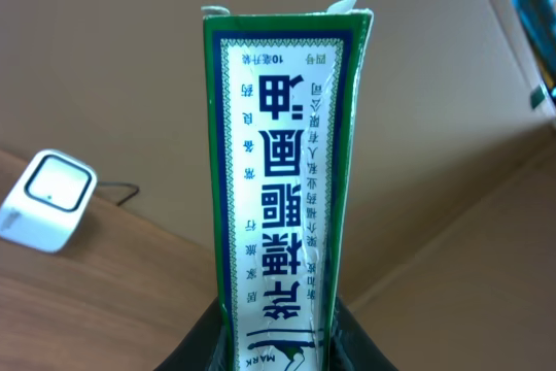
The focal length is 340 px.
(1) How long is the white box-shaped barcode scanner from one end to the other, in centimeters? Number only.
Solution: 14.1
(2) Which sits further from the lens, the green packet or the white box-shaped barcode scanner?
Solution: white box-shaped barcode scanner
